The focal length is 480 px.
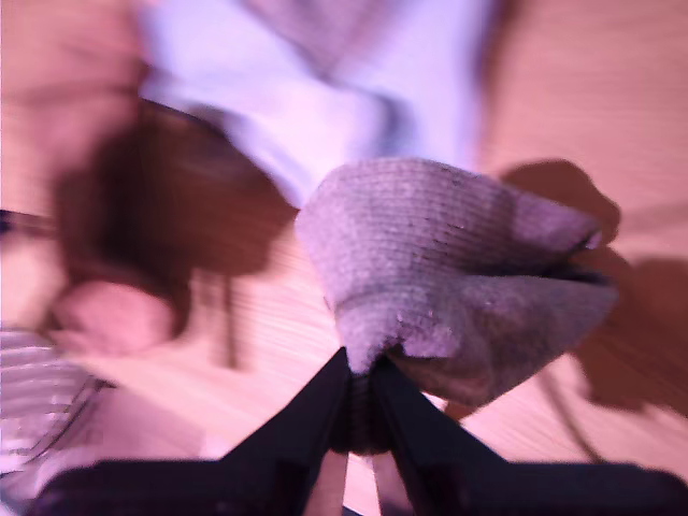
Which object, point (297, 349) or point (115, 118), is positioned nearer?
point (297, 349)

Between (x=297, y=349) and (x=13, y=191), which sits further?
(x=13, y=191)

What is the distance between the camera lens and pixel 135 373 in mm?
344

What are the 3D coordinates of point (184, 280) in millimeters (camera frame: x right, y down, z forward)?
(-113, 13, 330)

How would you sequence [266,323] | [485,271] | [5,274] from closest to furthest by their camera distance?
1. [485,271]
2. [266,323]
3. [5,274]

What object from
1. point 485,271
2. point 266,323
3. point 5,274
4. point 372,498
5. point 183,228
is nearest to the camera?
point 485,271

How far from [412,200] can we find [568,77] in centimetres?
14.1

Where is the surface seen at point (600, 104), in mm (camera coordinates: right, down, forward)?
(114, -71, 223)

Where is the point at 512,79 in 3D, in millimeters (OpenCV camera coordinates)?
(80, -90, 242)

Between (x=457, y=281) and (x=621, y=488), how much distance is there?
9.6cm

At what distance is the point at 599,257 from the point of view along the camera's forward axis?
0.715 ft

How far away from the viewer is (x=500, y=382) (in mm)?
153

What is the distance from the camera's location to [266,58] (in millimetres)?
307

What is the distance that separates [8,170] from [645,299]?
1.626 feet

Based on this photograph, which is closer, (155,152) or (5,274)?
(155,152)

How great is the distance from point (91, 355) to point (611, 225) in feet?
1.043

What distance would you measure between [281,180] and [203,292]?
94mm

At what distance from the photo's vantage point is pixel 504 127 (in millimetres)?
242

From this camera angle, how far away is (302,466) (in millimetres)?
73

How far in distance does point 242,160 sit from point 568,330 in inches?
8.97

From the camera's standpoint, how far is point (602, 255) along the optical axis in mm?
217

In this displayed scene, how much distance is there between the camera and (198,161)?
0.333 m

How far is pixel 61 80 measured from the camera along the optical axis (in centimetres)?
32.6
